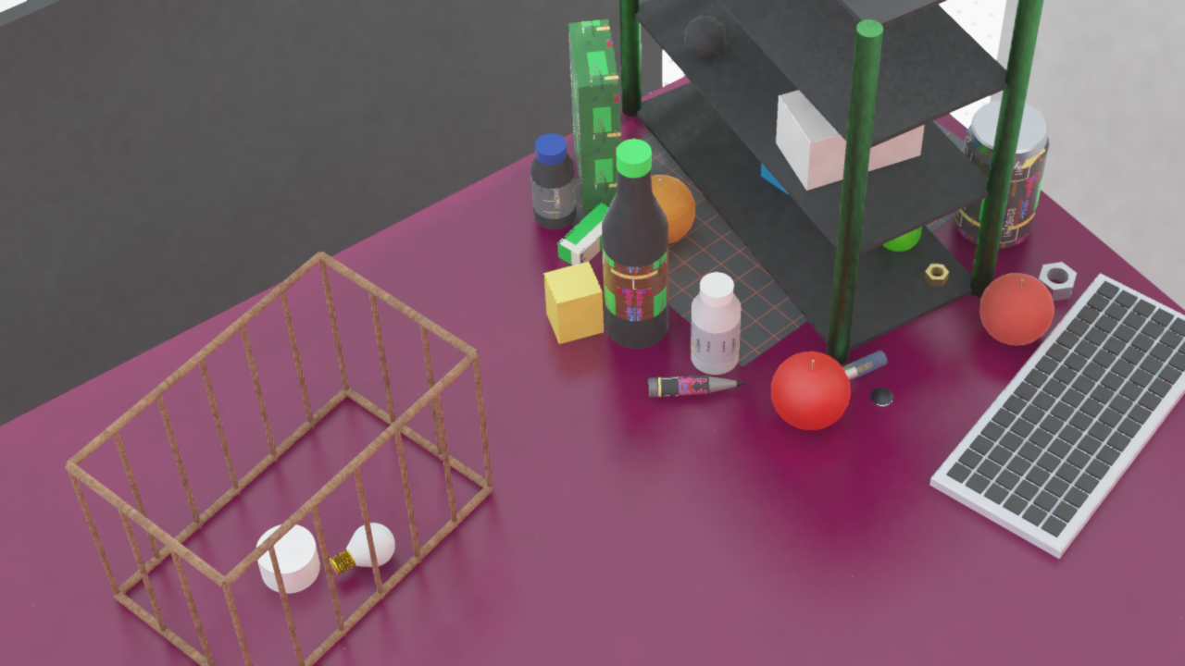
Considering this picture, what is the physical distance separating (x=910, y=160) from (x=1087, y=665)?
48.7cm

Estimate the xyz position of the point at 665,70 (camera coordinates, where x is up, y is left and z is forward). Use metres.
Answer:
(0.424, -0.117, 3.336)

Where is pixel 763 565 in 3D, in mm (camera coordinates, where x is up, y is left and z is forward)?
(-201, -147, 1782)

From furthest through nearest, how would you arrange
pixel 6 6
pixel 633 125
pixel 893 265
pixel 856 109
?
pixel 6 6 > pixel 633 125 > pixel 893 265 > pixel 856 109

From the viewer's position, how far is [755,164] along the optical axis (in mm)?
2085

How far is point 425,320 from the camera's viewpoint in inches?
67.48

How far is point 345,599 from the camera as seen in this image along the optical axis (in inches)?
69.73

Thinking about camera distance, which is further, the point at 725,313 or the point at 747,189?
the point at 747,189

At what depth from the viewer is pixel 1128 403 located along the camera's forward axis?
1.86 m

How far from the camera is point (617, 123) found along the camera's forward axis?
6.462ft

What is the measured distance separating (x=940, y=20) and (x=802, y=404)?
359mm

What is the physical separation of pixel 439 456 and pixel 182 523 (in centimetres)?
23.4

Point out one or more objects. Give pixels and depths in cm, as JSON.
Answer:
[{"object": "bottle", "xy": [716, 326], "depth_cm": 186.4}, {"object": "marker", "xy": [688, 385], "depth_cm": 189.1}]

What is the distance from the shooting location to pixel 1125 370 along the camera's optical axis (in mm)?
1886

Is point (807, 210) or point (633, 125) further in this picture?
point (633, 125)

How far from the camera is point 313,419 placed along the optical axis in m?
1.89

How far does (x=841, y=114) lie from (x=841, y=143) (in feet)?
0.33

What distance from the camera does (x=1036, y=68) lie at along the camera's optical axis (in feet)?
8.18
